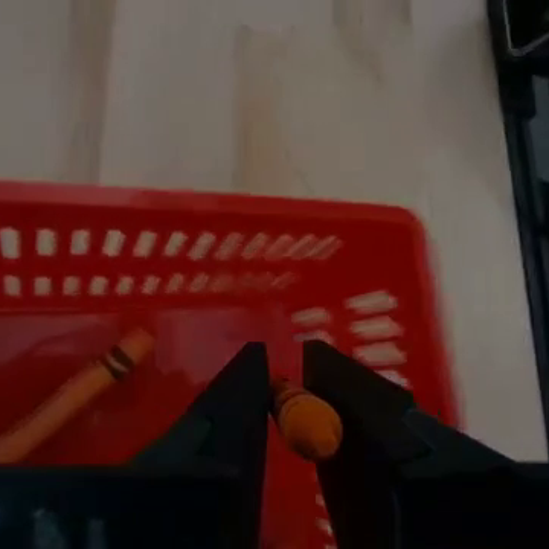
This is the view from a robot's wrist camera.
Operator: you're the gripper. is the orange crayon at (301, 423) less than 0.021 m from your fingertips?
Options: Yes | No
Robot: No
